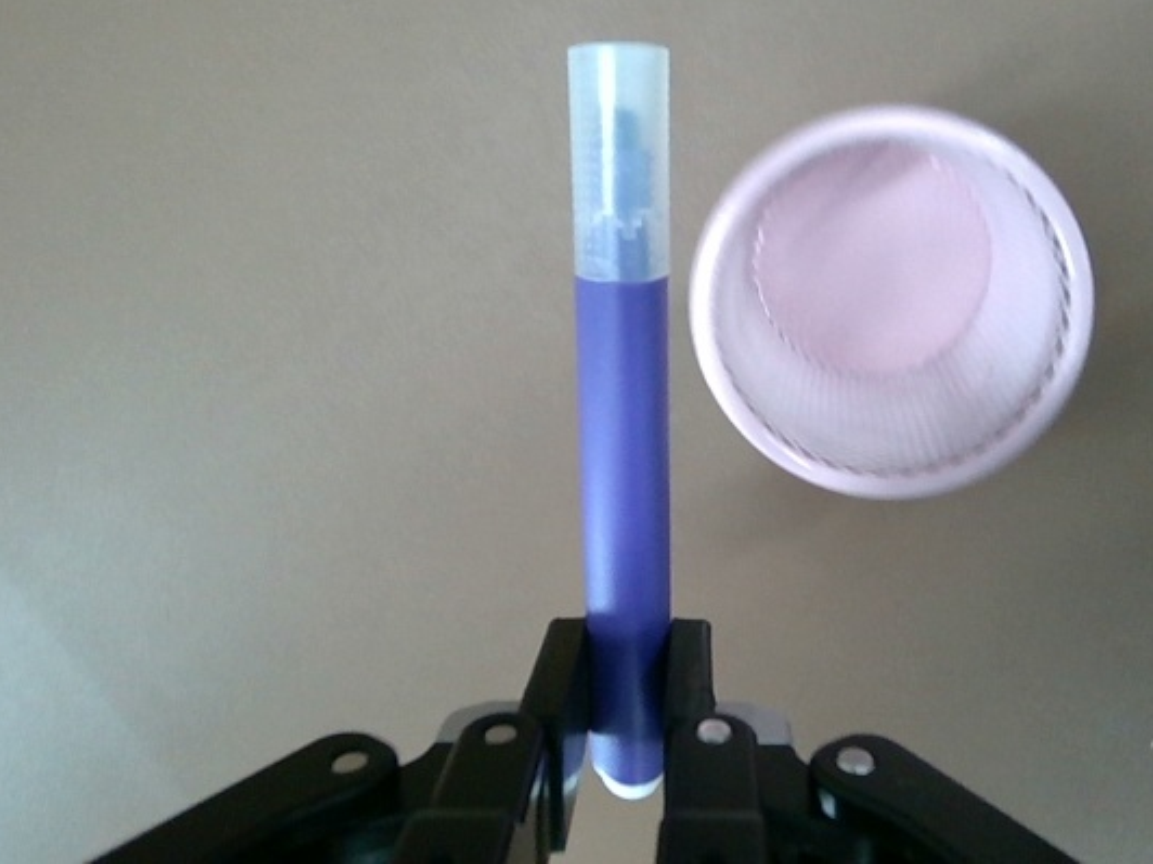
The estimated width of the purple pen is 0.6 in.
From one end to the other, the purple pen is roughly 5.2 in.
